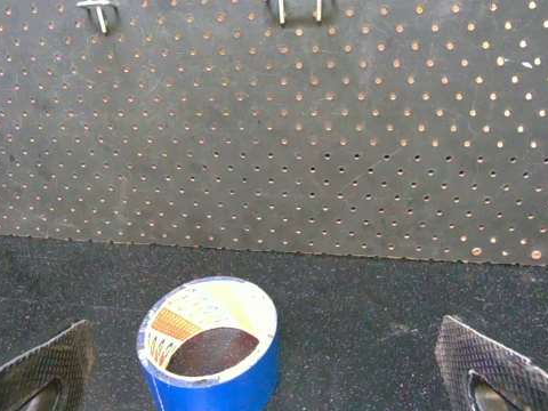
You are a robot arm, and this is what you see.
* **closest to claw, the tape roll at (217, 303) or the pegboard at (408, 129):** the tape roll
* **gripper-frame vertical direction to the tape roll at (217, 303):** down
